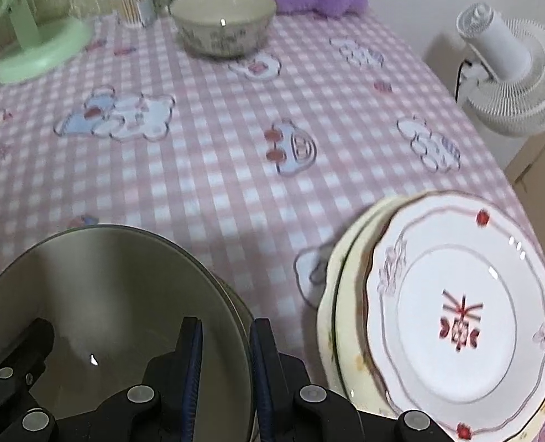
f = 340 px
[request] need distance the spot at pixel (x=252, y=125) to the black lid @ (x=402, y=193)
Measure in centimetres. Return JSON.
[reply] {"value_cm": null}
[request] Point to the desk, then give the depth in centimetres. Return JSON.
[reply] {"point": [204, 152], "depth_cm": 29.7}
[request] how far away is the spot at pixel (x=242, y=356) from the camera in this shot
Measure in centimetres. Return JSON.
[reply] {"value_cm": 9.9}
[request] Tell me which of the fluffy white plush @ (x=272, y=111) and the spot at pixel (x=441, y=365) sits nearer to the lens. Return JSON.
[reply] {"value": null}
